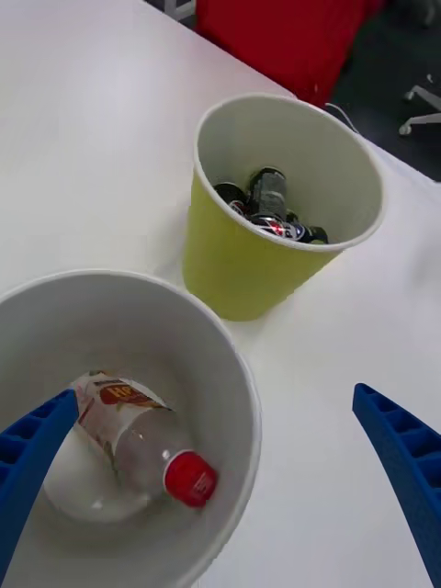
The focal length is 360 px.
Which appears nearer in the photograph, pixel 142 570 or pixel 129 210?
pixel 142 570

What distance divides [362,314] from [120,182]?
43.9 centimetres

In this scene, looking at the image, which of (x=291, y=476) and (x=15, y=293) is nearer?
(x=15, y=293)

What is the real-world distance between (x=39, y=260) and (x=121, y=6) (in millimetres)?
674

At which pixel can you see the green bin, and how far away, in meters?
(239, 267), 0.377 meters

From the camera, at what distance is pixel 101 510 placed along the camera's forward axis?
365 millimetres

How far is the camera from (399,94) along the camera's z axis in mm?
2227

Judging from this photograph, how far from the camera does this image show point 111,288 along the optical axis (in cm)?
25.9

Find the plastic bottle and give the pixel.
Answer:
(138, 441)

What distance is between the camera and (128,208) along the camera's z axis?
55.2 cm

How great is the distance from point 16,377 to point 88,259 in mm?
247

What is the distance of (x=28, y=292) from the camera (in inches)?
8.62

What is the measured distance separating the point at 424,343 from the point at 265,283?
13.66 inches

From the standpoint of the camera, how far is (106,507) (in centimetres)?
36.6

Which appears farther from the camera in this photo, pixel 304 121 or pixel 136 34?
pixel 136 34

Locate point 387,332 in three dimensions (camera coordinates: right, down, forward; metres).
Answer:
(0.267, 0.058, 0.572)

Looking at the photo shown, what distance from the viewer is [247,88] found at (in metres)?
0.76

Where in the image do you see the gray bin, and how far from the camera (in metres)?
[234,386], 0.265 metres

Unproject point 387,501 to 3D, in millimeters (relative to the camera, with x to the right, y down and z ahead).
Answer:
(213, 261, 454)

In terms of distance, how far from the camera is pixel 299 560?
40.3cm
